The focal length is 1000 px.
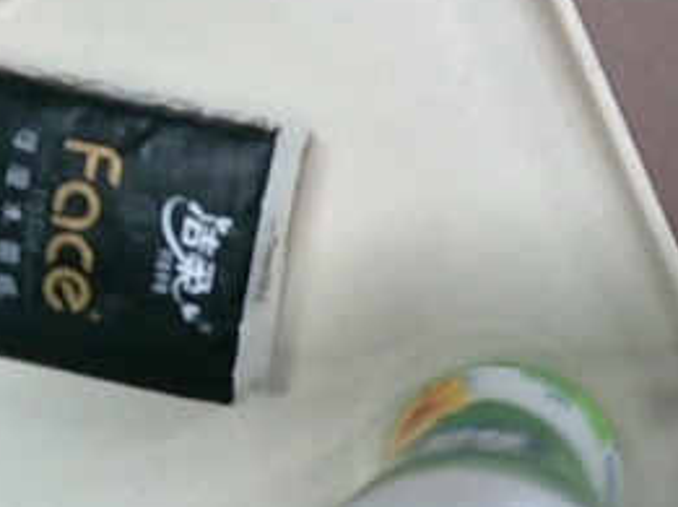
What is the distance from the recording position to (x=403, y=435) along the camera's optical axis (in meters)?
0.19

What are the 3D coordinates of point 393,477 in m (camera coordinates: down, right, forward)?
(0.033, 0.008, 0.148)

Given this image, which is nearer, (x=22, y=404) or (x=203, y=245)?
(x=203, y=245)

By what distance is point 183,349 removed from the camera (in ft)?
0.63

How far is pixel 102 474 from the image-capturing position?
0.759 ft

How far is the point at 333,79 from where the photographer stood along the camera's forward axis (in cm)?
20.6

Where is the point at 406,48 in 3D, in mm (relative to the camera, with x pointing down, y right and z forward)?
(-41, 14, 201)

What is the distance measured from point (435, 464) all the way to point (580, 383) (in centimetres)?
6.6

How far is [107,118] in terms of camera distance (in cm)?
18.8

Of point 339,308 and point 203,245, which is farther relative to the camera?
point 339,308

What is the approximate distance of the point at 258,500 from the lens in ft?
0.73

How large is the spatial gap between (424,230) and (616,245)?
0.04 meters

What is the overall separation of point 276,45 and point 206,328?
0.195 feet

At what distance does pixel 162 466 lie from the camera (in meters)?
0.23

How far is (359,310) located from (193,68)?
0.196ft

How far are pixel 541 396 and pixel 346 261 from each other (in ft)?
0.16

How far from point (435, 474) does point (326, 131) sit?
0.286 feet

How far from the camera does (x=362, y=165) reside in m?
0.21

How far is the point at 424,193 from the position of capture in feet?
0.67

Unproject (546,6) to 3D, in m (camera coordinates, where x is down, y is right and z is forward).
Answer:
(-0.049, 0.041, 0.193)
